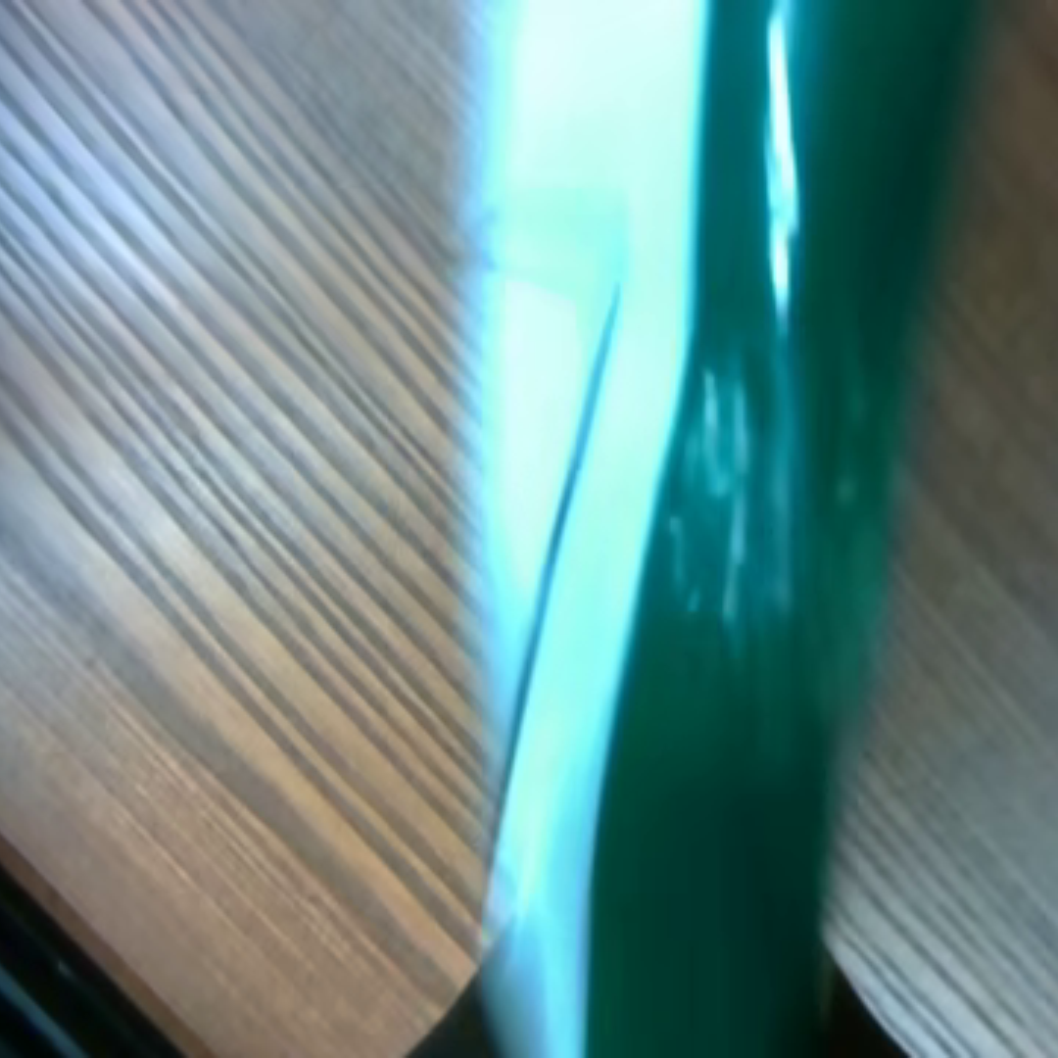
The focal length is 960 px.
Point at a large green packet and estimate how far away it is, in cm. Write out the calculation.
Location: (680, 745)
Opposite edges: (559, 499), (882, 549)
Size in pixels = √((882 - 559)² + (549 - 499)²) = 327 px
Real size ≈ 7.0 cm
Distance from the camera = focal length × real size / size in pixels = 960 × 7.0 / 327 = 20.6 cm
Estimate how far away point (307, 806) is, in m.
0.248
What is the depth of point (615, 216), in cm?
19.2
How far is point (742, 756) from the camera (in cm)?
21.6
